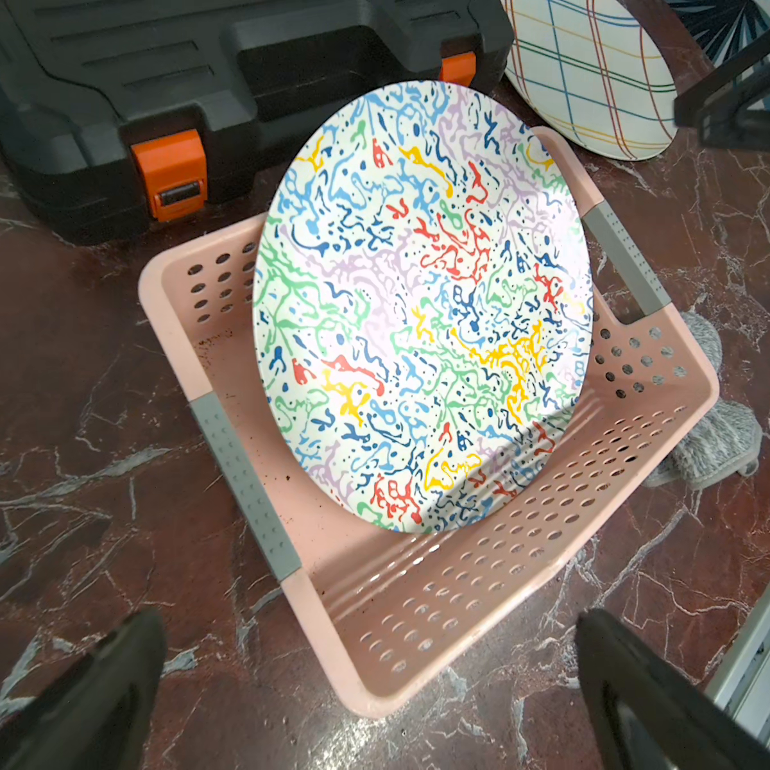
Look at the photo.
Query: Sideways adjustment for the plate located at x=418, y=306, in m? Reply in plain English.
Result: Relative to the jaws, the side-to-side position of the plate located at x=418, y=306 is 0.031 m right.
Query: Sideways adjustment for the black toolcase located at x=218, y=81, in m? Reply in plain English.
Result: Relative to the jaws, the side-to-side position of the black toolcase located at x=218, y=81 is 0.083 m left.
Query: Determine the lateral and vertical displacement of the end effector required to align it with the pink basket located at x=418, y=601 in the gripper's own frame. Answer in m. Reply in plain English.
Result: In the gripper frame, pointing the fingers straight at the pink basket located at x=418, y=601 calls for a shift of 0.028 m right and 0.118 m down.
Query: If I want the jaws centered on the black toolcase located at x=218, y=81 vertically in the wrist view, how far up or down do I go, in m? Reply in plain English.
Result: In the tool frame, the up-or-down offset from the tool line to the black toolcase located at x=218, y=81 is 0.120 m up.
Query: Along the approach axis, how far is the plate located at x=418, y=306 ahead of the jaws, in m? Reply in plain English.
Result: The forward distance from the fingertips along the gripper's axis to the plate located at x=418, y=306 is 0.194 m.
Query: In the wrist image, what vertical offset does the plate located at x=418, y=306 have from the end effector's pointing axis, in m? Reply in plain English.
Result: In the wrist camera image, the vertical offset of the plate located at x=418, y=306 from the gripper's pointing line is 0.008 m up.
